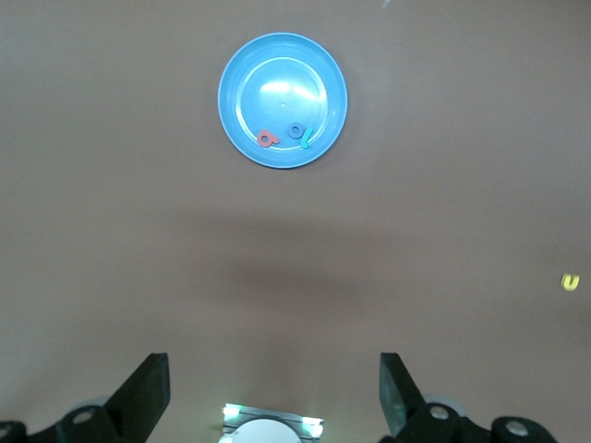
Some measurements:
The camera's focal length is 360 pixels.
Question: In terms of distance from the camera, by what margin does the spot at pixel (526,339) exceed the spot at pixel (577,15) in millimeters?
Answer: About 124 millimeters

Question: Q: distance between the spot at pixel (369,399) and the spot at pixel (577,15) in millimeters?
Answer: About 712 millimeters

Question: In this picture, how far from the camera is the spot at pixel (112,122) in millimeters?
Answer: About 580 millimeters

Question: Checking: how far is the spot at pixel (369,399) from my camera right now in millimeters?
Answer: About 681 millimeters

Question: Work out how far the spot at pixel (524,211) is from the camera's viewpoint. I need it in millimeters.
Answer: About 591 millimeters

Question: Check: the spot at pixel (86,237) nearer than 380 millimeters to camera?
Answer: No

